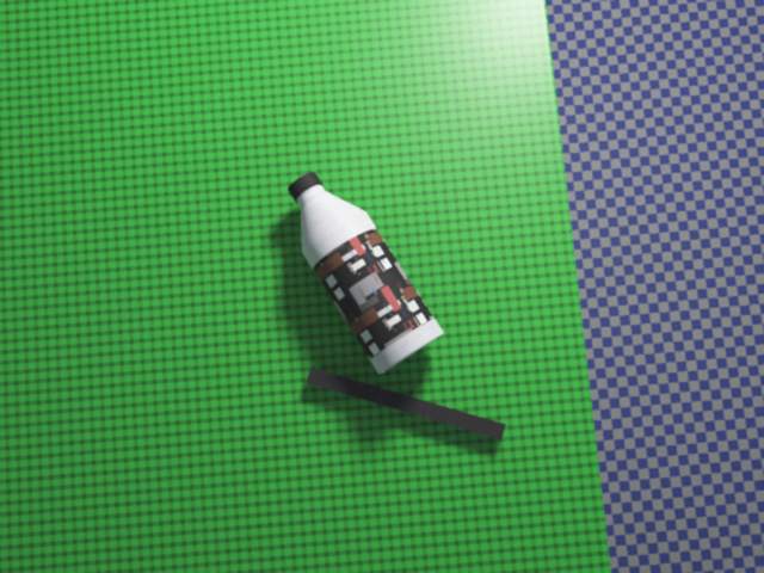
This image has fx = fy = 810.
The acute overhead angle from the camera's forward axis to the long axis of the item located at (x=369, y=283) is 29 deg.
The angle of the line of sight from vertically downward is 7 deg.
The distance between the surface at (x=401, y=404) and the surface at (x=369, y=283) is 11.9 cm.
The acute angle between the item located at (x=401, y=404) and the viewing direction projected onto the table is 71 deg.
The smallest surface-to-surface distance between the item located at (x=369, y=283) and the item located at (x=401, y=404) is 1.4 cm.
